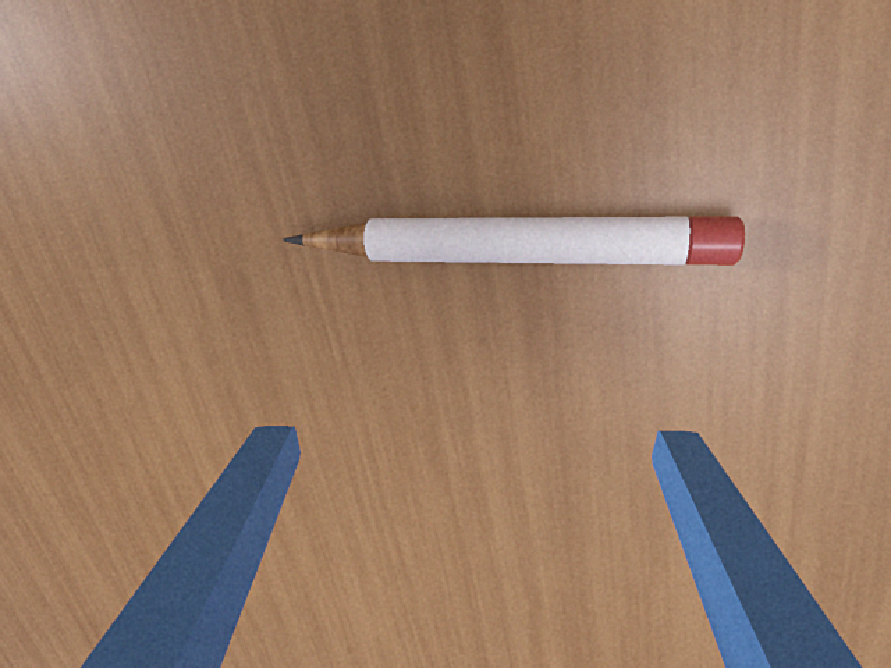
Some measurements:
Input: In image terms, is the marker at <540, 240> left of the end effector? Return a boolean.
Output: False
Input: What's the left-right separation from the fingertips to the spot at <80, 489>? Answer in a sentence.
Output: Laterally, the spot at <80, 489> lies away from the gripper tips by 18.8 cm left.
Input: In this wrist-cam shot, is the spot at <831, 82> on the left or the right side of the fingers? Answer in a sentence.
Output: Horizontally, the spot at <831, 82> is offset from the gripper to the right.
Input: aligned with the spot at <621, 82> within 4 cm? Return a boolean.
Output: False
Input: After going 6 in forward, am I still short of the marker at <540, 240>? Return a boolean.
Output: False
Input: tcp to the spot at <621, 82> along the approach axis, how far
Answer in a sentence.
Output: In the gripper's forward direction, the gap from the tips to the spot at <621, 82> measures 7.4 cm.
